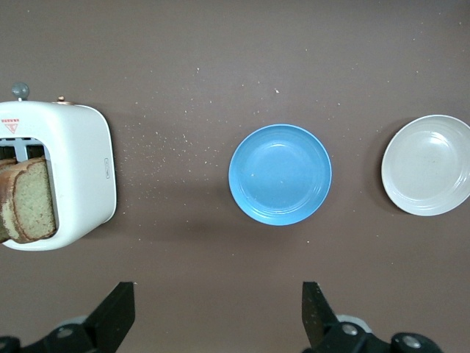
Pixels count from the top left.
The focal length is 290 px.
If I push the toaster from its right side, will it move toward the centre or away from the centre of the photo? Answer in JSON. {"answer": "away from the centre"}
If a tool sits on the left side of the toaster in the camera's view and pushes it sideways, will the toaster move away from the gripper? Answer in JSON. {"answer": "no"}
